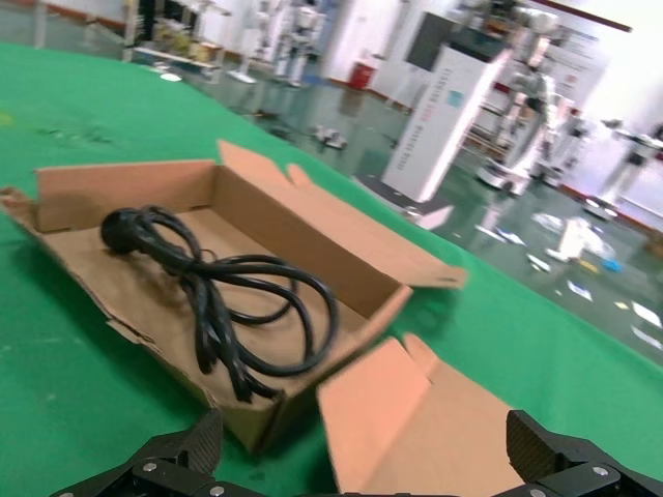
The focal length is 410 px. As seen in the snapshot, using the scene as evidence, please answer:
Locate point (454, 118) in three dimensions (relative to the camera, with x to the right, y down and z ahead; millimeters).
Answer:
(678, -745, 2276)

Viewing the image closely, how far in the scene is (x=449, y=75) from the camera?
7.302 feet

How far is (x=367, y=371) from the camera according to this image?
0.248 m

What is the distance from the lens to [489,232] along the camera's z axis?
3547 mm

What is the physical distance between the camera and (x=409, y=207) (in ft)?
7.665

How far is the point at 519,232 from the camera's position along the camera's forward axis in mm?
3896

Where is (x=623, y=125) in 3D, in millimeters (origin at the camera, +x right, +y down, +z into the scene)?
(3993, -1728, 5537)

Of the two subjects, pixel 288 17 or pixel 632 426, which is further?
pixel 288 17

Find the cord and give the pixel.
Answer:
[222, 301]

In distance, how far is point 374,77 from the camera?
21.237ft

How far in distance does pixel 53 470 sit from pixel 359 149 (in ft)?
14.214

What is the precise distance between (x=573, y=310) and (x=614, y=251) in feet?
8.327

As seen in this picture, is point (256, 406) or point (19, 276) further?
point (19, 276)

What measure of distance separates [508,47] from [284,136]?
2084mm

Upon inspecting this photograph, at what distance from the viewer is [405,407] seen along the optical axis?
0.867 feet

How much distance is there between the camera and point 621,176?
221.08 inches

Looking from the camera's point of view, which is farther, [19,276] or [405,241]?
[405,241]

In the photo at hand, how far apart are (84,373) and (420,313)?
308 mm
